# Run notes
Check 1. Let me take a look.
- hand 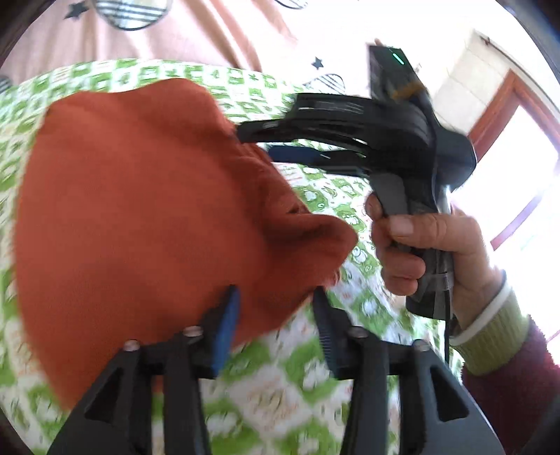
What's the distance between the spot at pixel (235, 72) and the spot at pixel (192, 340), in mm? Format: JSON {"value_mm": 406}
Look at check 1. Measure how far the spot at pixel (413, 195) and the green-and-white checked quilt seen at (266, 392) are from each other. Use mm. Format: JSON {"value_mm": 162}
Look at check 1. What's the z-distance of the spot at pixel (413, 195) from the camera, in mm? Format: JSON {"value_mm": 124}
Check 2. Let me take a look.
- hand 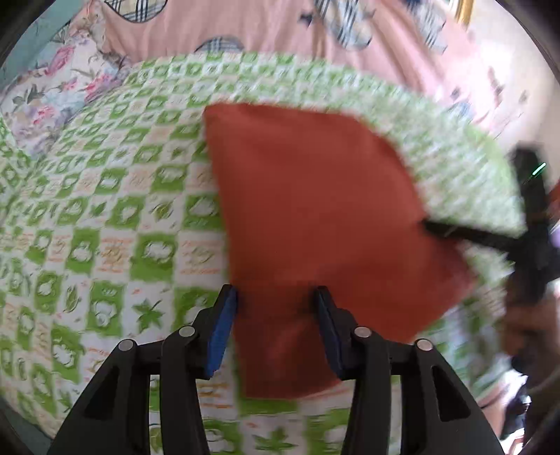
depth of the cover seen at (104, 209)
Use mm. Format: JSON {"value_mm": 171}
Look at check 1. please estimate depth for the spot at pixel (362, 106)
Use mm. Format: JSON {"value_mm": 96}
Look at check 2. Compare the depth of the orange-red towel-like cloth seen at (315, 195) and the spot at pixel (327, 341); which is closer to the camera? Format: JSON {"value": "spot at pixel (327, 341)"}
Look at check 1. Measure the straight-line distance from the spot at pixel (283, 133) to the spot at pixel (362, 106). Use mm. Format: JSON {"value_mm": 56}
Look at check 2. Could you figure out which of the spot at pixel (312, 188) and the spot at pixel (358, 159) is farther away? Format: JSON {"value": "spot at pixel (358, 159)"}
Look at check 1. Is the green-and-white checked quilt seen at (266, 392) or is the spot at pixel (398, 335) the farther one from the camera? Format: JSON {"value": "spot at pixel (398, 335)"}
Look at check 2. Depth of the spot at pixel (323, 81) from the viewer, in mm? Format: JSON {"value_mm": 392}
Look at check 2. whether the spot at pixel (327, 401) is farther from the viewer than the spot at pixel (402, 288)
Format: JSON {"value": false}
